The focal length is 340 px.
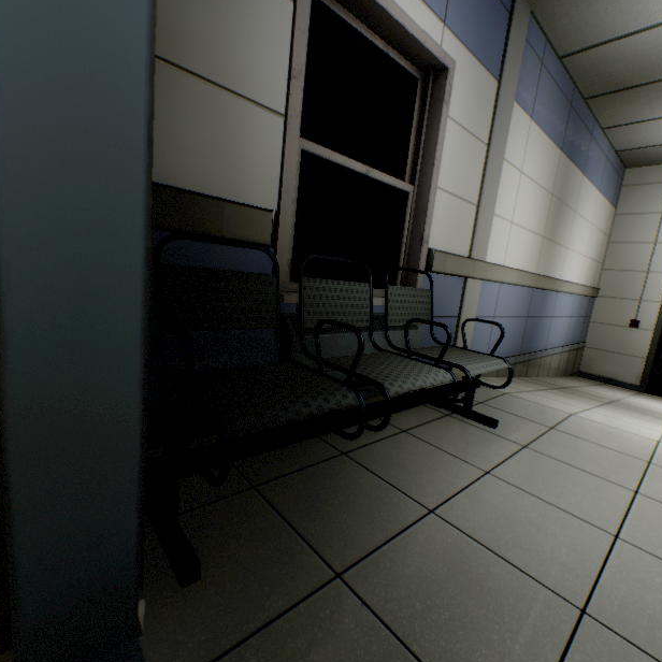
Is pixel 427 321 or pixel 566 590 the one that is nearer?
pixel 566 590

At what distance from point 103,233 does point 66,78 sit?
23 cm

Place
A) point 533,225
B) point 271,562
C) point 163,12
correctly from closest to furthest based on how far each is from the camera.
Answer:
point 271,562
point 163,12
point 533,225

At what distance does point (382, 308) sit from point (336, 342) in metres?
0.58

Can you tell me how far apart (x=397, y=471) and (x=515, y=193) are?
322 centimetres

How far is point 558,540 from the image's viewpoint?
4.16ft

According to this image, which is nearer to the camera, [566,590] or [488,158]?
[566,590]

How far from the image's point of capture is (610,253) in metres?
6.39

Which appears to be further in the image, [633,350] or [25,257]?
[633,350]

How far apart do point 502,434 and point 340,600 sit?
5.27 ft

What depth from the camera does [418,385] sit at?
1.48 metres

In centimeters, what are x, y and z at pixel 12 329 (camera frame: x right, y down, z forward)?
(-49, 0, 53)

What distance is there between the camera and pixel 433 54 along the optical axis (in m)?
2.28

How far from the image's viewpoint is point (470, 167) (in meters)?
2.87

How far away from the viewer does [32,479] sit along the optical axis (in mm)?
589

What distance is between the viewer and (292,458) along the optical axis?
1619 millimetres

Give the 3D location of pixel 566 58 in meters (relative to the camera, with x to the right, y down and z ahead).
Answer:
(2.42, -2.79, 3.51)

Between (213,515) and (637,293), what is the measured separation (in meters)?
7.78

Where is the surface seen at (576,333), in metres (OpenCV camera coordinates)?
(4.45, 0.05, 6.23)

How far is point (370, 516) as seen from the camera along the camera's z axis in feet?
4.21

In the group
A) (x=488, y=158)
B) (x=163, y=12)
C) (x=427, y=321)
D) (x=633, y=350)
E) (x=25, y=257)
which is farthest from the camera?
(x=633, y=350)

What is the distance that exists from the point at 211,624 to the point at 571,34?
16.1ft

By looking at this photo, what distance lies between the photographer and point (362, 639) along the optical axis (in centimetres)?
84
